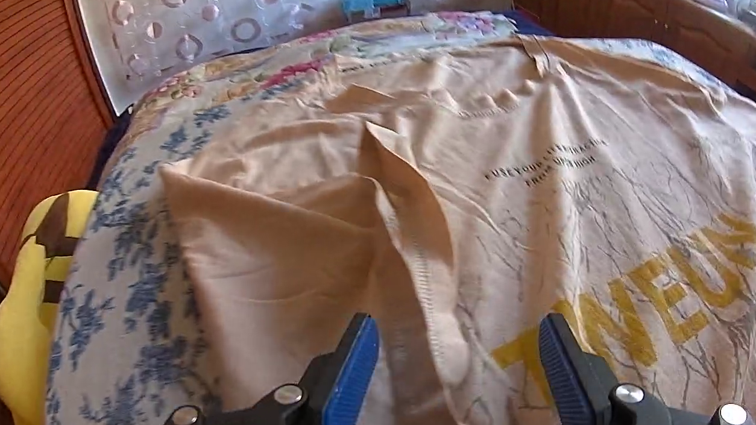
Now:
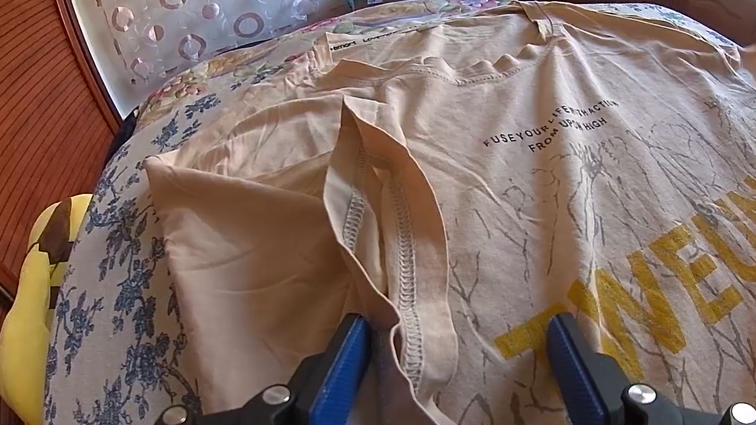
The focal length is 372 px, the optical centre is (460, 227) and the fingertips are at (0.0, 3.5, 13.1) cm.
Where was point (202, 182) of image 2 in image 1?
[222, 195]
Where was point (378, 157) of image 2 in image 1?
[398, 184]
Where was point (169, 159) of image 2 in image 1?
[182, 167]
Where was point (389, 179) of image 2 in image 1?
[405, 206]
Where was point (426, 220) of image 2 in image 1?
[439, 243]
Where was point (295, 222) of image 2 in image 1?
[317, 239]
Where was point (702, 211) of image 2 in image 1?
[677, 245]
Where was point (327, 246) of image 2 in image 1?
[349, 264]
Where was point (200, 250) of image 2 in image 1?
[222, 259]
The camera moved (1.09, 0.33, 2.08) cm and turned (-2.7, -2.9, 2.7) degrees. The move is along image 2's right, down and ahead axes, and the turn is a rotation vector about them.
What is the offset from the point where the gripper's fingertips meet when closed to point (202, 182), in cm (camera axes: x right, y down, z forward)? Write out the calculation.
In image 1: (222, 195)
Lens distortion: too large to triangulate
Estimated depth ≈ 15.6 cm
Right of the camera ≈ -13.2 cm
Down from the camera ≈ -2.3 cm
From the fingertips = (right, down, depth) - fingertips = (-13.2, -2.3, 15.6) - (0.0, 3.5, 13.1) = (-13.2, -5.8, 2.5) cm
Between the fingers? no
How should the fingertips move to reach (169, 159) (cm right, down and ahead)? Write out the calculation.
In image 1: (182, 167)
Lens distortion: too large to triangulate
Estimated depth ≈ 18.7 cm
Right of the camera ≈ -19.3 cm
Down from the camera ≈ -4.5 cm
From the fingertips = (right, down, depth) - fingertips = (-19.3, -4.5, 18.7) - (0.0, 3.5, 13.1) = (-19.3, -8.0, 5.6) cm
Between the fingers? no
